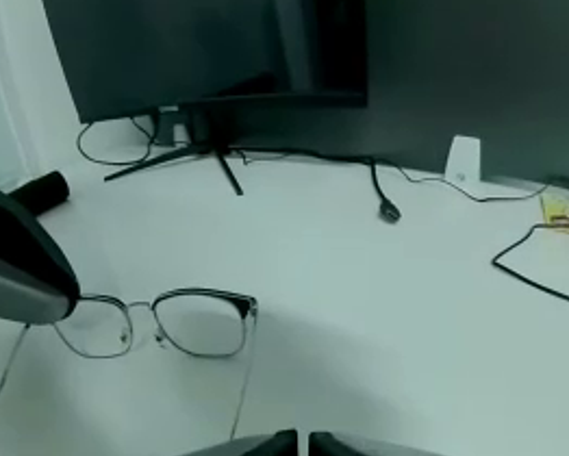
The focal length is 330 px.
Question: What distance separates the flat dark panel at (494, 70) from the camera? No need to be exact.
Answer: 32 cm

Question: What distance separates point (424, 105) from the camera? No need to be exact.
Answer: 39 cm

Question: What distance separates point (361, 118) from the camera? No need to be exact.
Answer: 45 cm

Question: What distance separates point (502, 61) from the camera? No need to be exact.
Answer: 31 cm

Question: What distance separates point (159, 337) from the camera? No need to be exact.
Answer: 22 cm

Question: What distance separates point (361, 163) from the camera? No need to be exact.
Answer: 49 cm

Question: Tell me if point (168, 181) is nearer to the camera than 90 cm.
Answer: yes

Question: Please compute the straight-line distance between the flat dark panel at (494, 70) and point (159, 337). No need to be exact.
Answer: 43 cm

